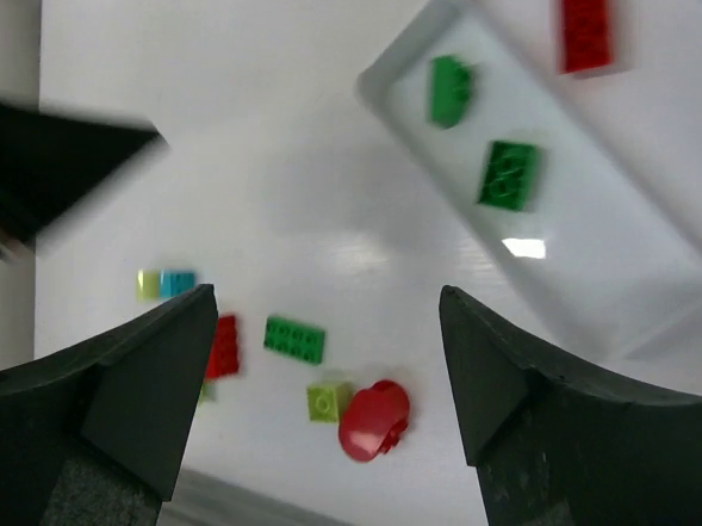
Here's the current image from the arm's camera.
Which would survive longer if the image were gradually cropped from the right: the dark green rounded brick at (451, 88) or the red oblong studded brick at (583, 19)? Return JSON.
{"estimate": "the dark green rounded brick"}
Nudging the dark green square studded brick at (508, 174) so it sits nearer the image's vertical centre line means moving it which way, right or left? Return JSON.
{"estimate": "left"}
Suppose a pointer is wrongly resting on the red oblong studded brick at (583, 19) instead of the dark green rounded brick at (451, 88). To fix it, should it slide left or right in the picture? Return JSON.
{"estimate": "left"}
